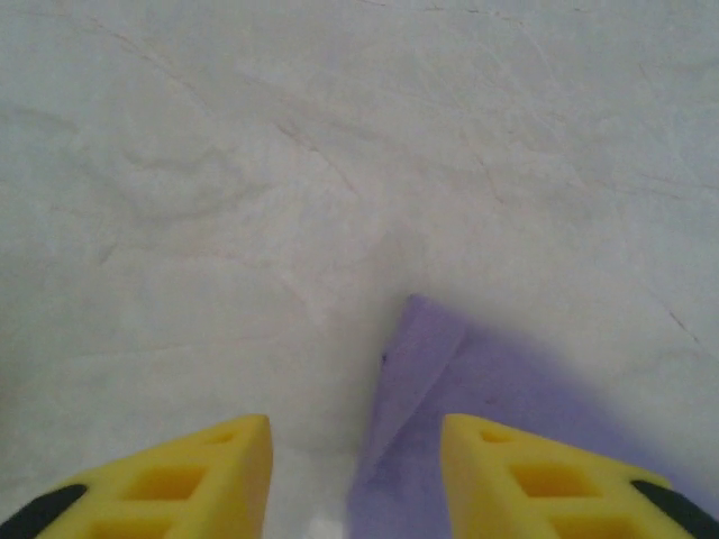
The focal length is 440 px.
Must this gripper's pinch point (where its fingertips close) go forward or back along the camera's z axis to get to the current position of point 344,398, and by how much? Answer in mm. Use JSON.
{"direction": "forward", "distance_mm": 106}

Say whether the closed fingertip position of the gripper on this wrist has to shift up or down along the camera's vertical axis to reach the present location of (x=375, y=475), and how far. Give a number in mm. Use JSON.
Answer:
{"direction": "down", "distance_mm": 57}

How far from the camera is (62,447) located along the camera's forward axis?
0.21 m

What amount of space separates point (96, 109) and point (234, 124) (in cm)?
6.8

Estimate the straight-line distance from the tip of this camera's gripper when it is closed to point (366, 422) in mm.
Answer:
111

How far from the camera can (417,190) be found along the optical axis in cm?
19.3

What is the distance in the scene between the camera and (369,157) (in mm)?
194

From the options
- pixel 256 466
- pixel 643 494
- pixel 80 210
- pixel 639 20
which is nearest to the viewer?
pixel 643 494

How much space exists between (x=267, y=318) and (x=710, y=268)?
191mm

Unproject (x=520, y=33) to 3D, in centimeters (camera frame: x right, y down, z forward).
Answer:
(7.2, -10.2, 18.6)

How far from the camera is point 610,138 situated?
0.606ft

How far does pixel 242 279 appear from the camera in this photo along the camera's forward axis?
7.92 inches

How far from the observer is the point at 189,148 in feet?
0.66

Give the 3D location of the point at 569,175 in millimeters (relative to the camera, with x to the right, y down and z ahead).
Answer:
(92, -41, 187)

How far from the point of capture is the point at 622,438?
0.619 ft

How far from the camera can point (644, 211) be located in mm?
184

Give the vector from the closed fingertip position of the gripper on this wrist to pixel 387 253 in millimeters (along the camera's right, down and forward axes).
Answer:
(14, -43, 102)

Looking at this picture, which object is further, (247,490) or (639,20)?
(639,20)

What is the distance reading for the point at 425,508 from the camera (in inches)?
7.66

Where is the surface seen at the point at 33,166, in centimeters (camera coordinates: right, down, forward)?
(-15.3, -5.0, 20.9)

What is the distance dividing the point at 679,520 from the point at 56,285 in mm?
241

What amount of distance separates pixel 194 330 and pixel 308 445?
7.4 centimetres

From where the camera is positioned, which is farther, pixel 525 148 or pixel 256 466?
pixel 525 148

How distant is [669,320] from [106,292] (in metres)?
0.25

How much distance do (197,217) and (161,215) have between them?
0.057 ft

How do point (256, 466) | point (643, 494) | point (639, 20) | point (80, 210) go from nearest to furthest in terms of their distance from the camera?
point (643, 494) → point (256, 466) → point (639, 20) → point (80, 210)

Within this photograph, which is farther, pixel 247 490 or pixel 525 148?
pixel 525 148
